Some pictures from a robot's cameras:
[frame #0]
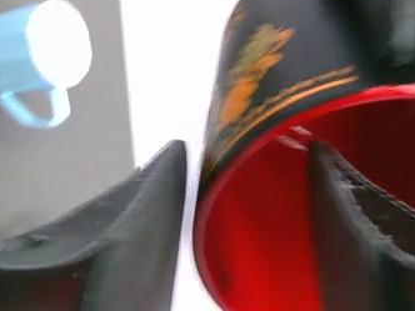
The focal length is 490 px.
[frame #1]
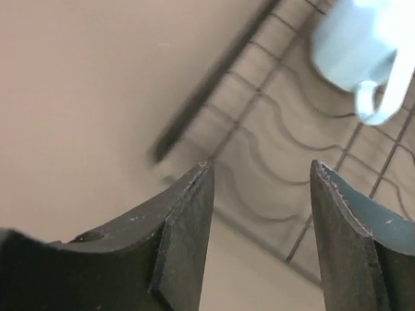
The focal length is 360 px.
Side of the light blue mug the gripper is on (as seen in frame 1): left
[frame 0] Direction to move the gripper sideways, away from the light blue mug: right.
